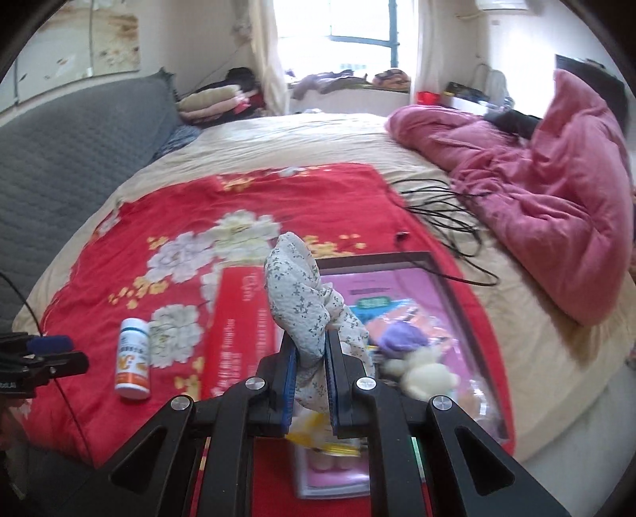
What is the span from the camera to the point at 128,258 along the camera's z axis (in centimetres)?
44.3

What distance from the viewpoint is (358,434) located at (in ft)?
0.216

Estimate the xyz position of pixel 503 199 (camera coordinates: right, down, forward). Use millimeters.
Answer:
(431, -164, 415)

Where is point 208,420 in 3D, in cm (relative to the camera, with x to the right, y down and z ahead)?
(-3.3, 4.6, 6.2)

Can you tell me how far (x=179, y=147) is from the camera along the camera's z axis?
1.132 metres

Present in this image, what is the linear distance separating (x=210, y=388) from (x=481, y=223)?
24.19 inches

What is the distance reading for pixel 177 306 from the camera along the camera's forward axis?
1.113 ft

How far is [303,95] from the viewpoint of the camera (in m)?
2.246

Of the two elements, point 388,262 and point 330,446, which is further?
point 388,262

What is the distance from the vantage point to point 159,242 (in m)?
0.479

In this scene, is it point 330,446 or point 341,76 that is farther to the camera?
point 341,76

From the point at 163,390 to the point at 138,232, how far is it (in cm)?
45.1

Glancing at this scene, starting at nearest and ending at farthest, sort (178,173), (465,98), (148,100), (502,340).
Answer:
1. (502,340)
2. (178,173)
3. (148,100)
4. (465,98)

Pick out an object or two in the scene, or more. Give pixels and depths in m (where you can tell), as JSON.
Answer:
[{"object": "white floral fabric scrunchie", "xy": [301, 294], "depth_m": 0.110}, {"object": "cream plush toy", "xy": [425, 376], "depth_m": 0.195}, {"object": "pink quilt", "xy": [557, 207]}, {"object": "open red box", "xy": [238, 330], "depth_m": 0.221}, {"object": "grey headboard", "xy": [59, 158]}, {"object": "white bottle", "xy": [132, 358], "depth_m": 0.240}]

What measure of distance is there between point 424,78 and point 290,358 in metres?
3.277

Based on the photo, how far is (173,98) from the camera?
4.205 feet

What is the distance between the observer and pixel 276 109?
199.1 cm

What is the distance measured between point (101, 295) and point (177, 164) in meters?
0.760
